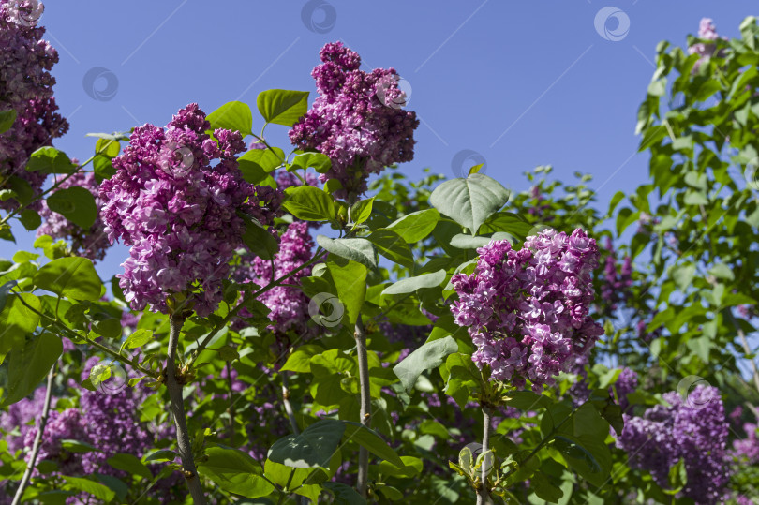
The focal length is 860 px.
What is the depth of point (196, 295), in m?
0.628
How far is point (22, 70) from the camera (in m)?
0.903
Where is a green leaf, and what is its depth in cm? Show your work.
Location: (309, 445)
Endpoints: (272, 460), (345, 429)
Apparent size = √((345 − 272)² + (460 − 429)²) = 79 px
Actual size ≈ 5.5 cm
Distance = focal length × actual size ÷ apparent size = 860 × 5.5 ÷ 79 = 59.9 cm
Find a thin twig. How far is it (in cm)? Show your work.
Location: (364, 404)
Endpoints: (359, 314), (364, 496)
Apparent size = √((364 − 359)² + (496 − 314)²) = 182 px
Actual size ≈ 16.5 cm
Distance = focal length × actual size ÷ apparent size = 860 × 16.5 ÷ 182 = 78.0 cm
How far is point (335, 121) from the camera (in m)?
0.884
